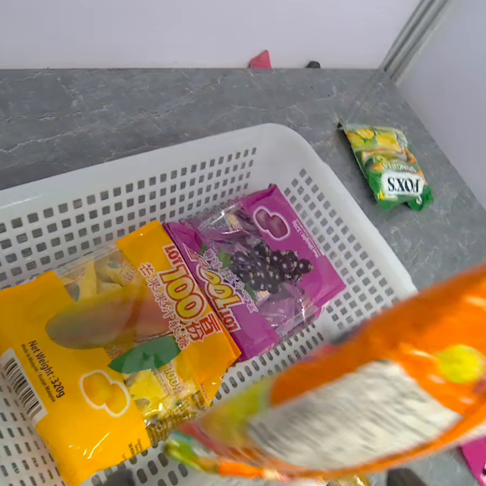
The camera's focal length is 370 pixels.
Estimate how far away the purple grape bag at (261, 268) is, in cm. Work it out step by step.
Actual size ≈ 13.3 cm
Edges: (226, 205), (297, 330)
Size in pixels = √((297 - 226)² + (330 - 205)²) = 144 px
Depth = focal length · actual size / size in pixels = 370 · 13.3 / 144 = 34.2 cm
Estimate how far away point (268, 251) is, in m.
0.357
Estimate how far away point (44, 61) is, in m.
0.432
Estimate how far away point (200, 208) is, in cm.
36.0
